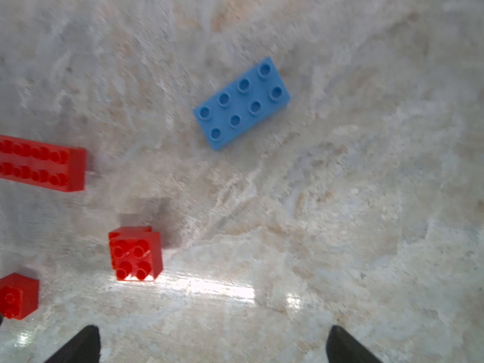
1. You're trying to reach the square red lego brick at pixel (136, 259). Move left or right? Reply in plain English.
I'm going with left.
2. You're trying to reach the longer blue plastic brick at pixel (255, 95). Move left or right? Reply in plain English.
I'm going with right.
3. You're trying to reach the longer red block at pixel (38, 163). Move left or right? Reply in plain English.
I'm going with left.
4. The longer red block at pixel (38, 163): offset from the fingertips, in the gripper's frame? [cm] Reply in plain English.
In the end effector's own frame, reaching the longer red block at pixel (38, 163) takes a move of 13.9 cm left, 3.6 cm up and 10.8 cm forward.
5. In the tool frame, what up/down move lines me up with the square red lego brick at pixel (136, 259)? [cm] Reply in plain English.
In the gripper frame, the vertical correction needed to align with the square red lego brick at pixel (136, 259) is 2.4 cm down.
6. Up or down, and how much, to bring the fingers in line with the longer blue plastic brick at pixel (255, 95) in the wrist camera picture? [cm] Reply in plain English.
The longer blue plastic brick at pixel (255, 95) is 8.0 cm up.
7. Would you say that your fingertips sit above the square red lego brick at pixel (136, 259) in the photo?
No.
